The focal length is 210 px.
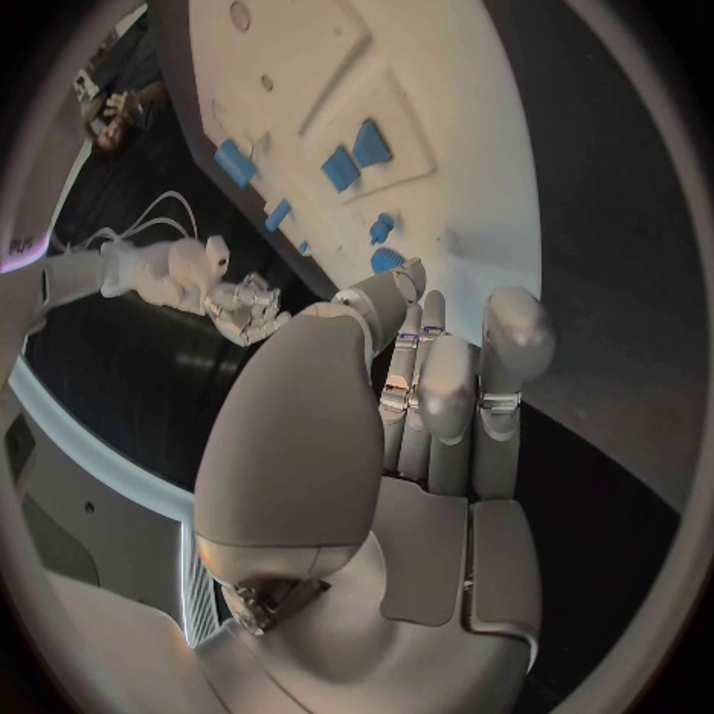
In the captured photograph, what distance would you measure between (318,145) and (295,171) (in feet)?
0.24

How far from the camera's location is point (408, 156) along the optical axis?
0.10 meters

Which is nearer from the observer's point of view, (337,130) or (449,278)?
(337,130)

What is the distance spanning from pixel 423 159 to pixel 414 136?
1.2cm

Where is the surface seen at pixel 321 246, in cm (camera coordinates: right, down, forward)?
(-5.8, -14.2, 31.4)

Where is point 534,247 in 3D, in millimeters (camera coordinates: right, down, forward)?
(100, -49, 85)

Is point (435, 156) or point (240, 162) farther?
point (240, 162)

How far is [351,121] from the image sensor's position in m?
0.10

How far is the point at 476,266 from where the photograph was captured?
0.13 m

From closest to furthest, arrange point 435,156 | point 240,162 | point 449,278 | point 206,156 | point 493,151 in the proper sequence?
point 493,151, point 435,156, point 449,278, point 240,162, point 206,156

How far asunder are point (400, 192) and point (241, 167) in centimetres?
24.2

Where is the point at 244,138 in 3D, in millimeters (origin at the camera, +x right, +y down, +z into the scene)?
(-116, -181, 151)

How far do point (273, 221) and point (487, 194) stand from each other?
24.3 centimetres

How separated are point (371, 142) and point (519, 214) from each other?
0.281 ft

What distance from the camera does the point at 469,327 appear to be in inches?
7.89

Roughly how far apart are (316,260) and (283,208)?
0.15 m

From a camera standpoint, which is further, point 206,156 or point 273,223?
point 206,156

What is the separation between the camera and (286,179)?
0.21 metres

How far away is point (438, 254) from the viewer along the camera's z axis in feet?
0.51

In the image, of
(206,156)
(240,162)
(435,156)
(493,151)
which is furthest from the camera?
(206,156)

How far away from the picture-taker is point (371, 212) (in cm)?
17.3

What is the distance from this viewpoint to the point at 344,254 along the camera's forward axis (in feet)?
0.94

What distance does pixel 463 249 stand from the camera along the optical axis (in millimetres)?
130
